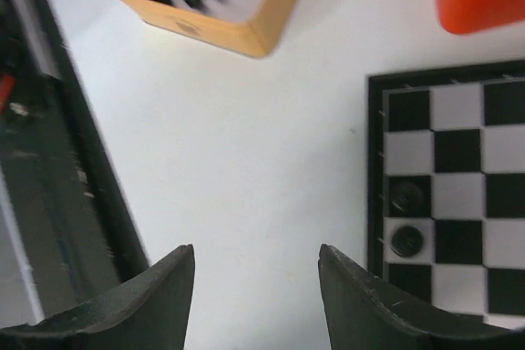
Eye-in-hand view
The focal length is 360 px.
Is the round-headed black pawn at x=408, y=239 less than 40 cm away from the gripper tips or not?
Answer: yes
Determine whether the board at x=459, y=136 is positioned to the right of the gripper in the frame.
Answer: yes
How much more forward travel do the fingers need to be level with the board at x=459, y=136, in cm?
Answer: To be level with the board at x=459, y=136, the gripper must still advance 14.0 cm.
